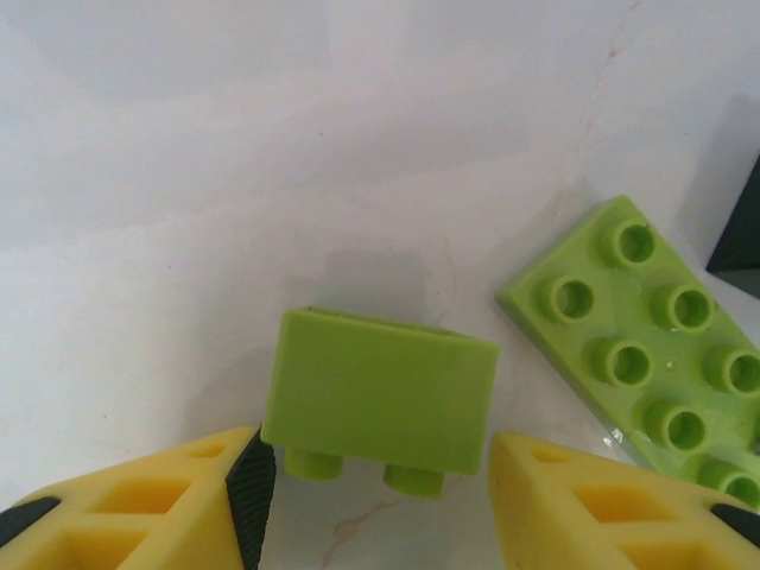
<question>The lime green studded brick seen at (388, 392) — how wide is it in reality in millimetres? A rough figure will do. Number only.</question>
<answer>20</answer>
<question>Determine the length of the lime green studded brick seen at (388, 392). Measure in millimetres. A rough figure will do. Number only.</question>
<answer>31</answer>
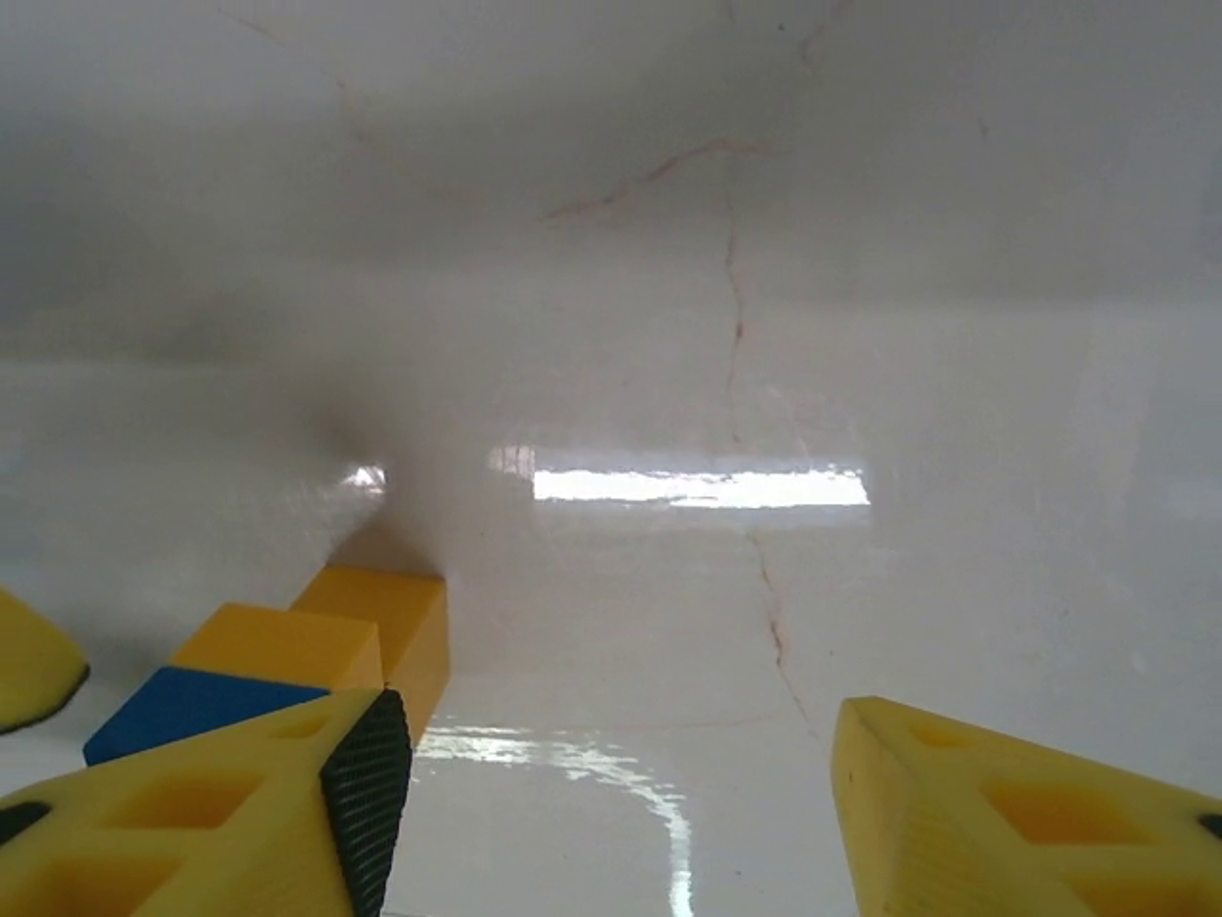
<question>Determine the length of the small orange plastic block seen at (316, 650). Measure in millimetres. A rough figure will do. Number only.</question>
<answer>33</answer>
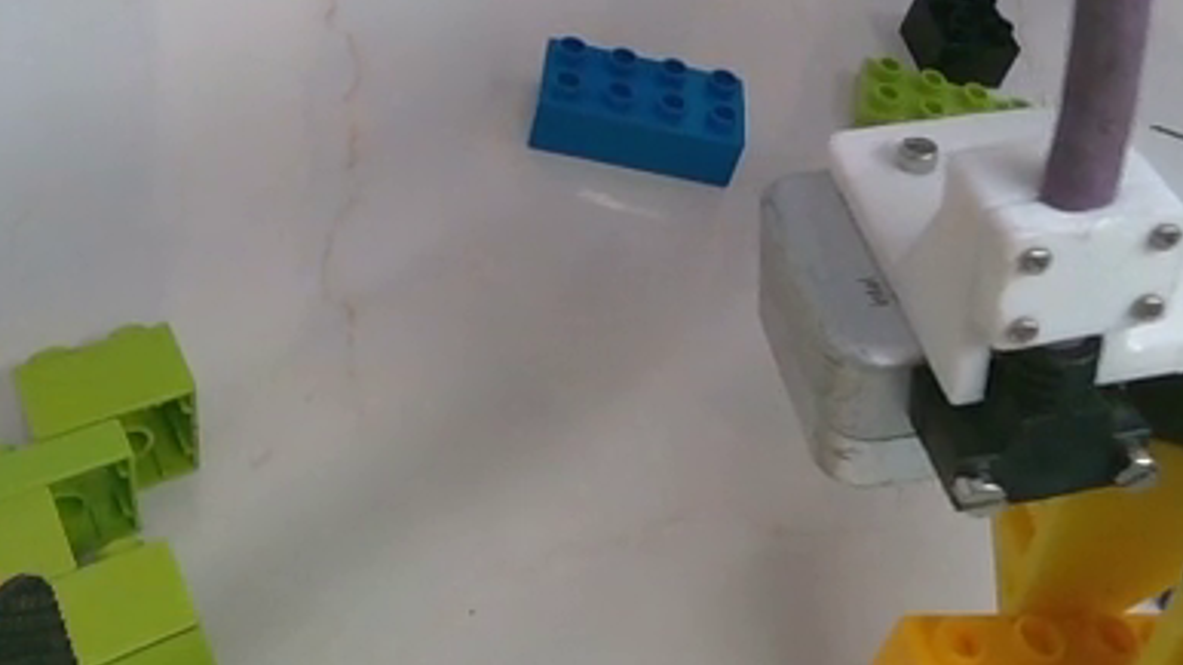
<question>Determine the length of the small blue brick seen at (623, 108). Measure in millimetres. A rough figure will do. Number only.</question>
<answer>61</answer>
